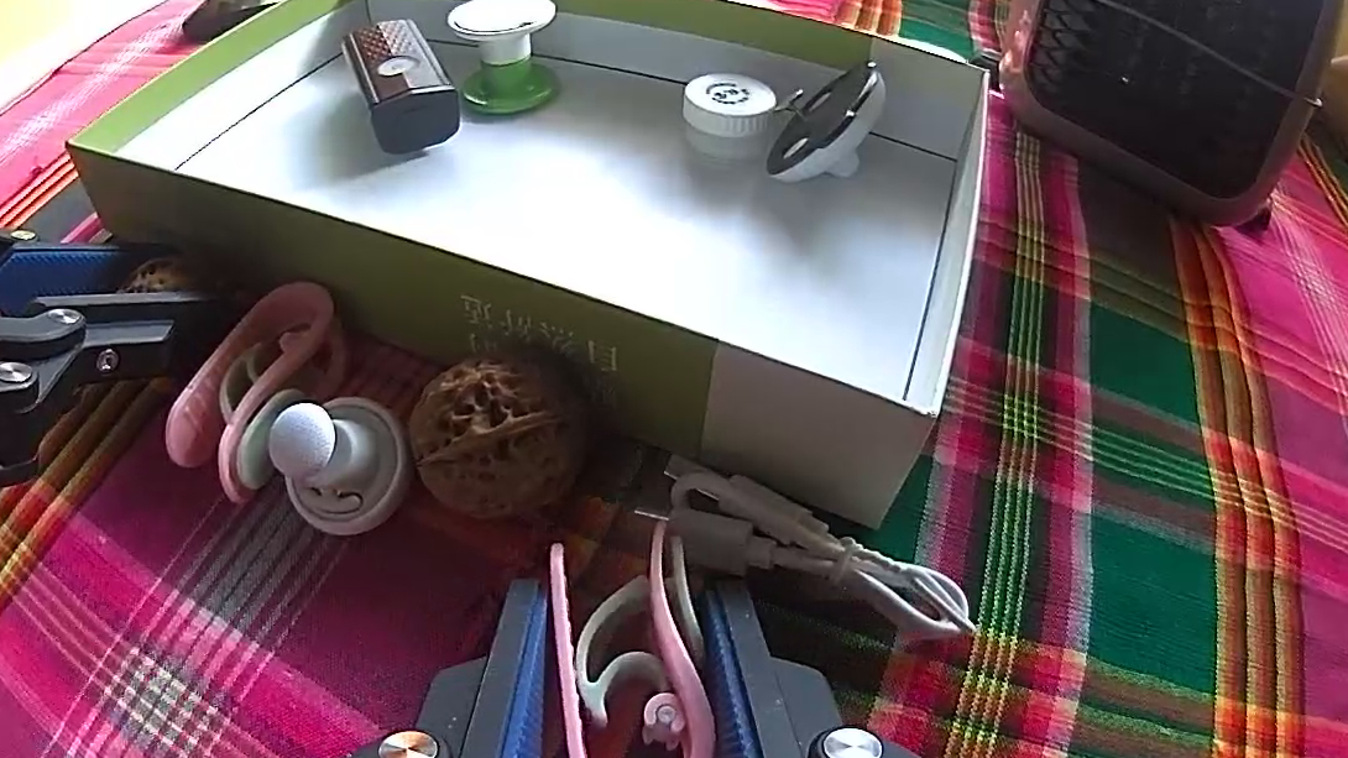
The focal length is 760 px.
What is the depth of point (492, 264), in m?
0.131
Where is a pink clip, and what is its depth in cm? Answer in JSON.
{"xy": [298, 317], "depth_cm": 15.5}
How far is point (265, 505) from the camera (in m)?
0.143
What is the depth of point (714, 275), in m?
0.183
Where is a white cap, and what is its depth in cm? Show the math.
Position in the image: (731, 110)
Edge pixels: (683, 114), (774, 119)
Apparent size = sqrt((774 - 683)^2 + (119 - 114)^2) = 91 px
True size: about 2.5 cm
Distance from the camera = focal length * true size / apparent size = 760 * 2.5 / 91 = 20.9 cm
